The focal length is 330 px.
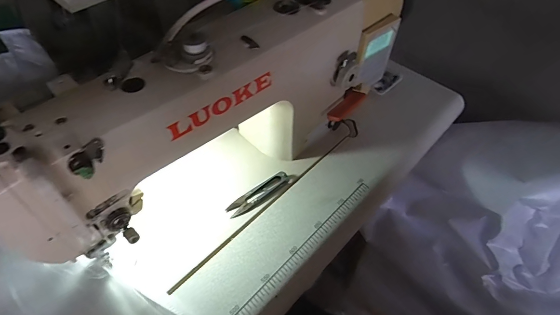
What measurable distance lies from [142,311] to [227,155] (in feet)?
0.81

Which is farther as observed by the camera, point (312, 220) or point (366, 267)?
point (366, 267)

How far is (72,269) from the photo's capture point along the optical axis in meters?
0.38

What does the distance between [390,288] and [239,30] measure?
597mm

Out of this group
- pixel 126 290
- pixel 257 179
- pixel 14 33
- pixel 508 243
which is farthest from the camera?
pixel 14 33

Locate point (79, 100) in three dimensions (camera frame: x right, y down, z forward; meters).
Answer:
(-0.171, -0.049, 0.281)

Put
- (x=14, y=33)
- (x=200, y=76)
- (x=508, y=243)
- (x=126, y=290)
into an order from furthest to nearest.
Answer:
(x=14, y=33) > (x=508, y=243) > (x=126, y=290) > (x=200, y=76)

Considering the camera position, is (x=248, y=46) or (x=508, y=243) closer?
(x=248, y=46)

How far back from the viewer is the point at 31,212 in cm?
25.1

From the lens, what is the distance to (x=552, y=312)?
22.06 inches

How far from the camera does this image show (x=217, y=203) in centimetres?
47.7

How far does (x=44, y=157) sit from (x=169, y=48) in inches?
5.49

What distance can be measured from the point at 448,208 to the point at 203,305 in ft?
1.56

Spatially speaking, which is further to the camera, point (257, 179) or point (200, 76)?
point (257, 179)

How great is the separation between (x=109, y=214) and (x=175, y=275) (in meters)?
0.14

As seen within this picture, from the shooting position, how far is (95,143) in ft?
0.85

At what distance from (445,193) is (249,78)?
0.46 meters

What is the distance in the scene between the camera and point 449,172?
599 millimetres

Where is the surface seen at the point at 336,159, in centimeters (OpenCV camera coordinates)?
(8.9, 0.3, 52.9)

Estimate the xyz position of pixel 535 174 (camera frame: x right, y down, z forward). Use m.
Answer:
(0.528, 0.036, 0.690)

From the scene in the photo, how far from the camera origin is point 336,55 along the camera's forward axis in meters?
0.45

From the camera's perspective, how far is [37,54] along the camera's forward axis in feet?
4.60

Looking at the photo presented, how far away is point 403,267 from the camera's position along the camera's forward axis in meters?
0.63
